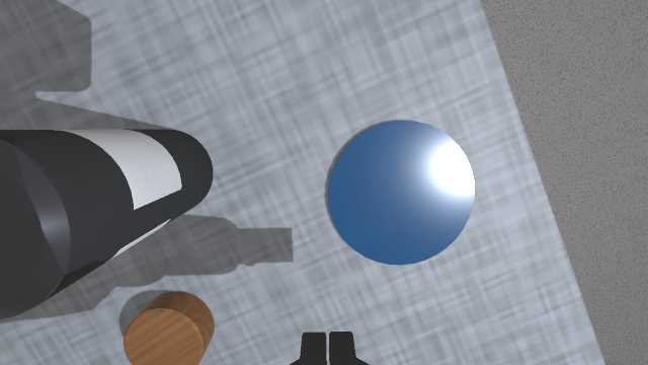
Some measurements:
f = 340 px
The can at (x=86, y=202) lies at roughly 99 mm from the camera.
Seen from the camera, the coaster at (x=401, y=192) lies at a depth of 220 mm.
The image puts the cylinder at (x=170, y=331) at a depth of 210 mm.
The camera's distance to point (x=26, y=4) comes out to 203 mm.
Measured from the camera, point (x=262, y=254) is 230 mm away.
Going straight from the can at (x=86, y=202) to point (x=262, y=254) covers 140 mm.
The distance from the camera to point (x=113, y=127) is 215 mm.
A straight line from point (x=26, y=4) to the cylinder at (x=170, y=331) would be 215 mm long.
